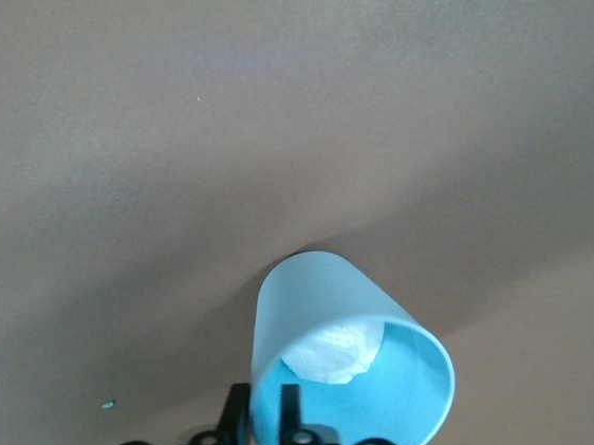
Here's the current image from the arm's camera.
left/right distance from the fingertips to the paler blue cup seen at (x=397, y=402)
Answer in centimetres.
5.4 right

